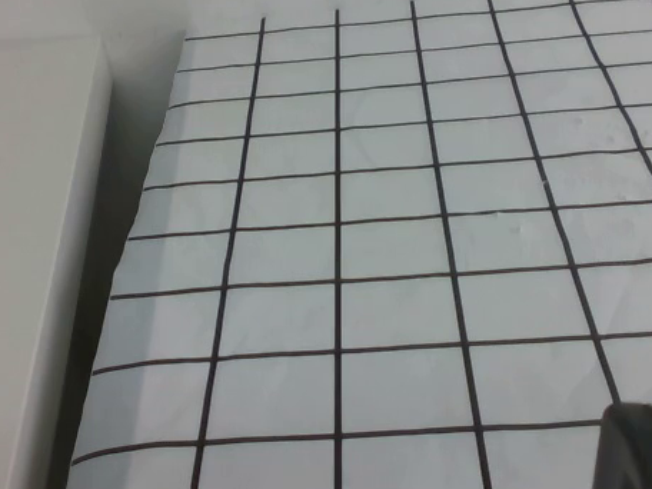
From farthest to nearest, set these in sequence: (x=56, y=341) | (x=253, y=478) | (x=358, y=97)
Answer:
(x=358, y=97)
(x=56, y=341)
(x=253, y=478)

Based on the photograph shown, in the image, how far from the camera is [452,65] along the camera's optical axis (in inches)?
20.28

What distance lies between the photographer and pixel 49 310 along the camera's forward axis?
388mm

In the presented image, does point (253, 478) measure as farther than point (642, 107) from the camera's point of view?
No

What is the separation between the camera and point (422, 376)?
1.085 ft

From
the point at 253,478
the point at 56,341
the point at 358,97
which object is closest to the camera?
the point at 253,478

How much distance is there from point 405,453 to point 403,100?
0.794 ft

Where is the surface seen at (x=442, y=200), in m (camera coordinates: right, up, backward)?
(0.056, 0.021, -0.415)

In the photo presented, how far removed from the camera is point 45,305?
38.6 centimetres

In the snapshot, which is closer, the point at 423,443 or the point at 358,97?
the point at 423,443

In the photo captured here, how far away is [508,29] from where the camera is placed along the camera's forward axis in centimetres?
54.3

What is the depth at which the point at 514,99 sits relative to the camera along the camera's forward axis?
0.479 meters

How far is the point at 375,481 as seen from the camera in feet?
0.974

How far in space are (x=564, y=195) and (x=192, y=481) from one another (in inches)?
8.58

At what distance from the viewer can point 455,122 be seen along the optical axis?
0.467 meters

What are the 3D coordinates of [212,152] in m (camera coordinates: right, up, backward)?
(-0.062, 0.050, -0.469)

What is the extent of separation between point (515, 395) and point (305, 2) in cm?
35.6

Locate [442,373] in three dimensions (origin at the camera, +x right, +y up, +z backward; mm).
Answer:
(45, -50, -331)

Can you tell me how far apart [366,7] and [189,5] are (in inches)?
4.71

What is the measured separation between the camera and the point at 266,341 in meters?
0.353

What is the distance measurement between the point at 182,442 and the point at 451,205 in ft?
0.566

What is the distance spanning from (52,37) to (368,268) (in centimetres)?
33.3

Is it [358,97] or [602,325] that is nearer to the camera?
[602,325]
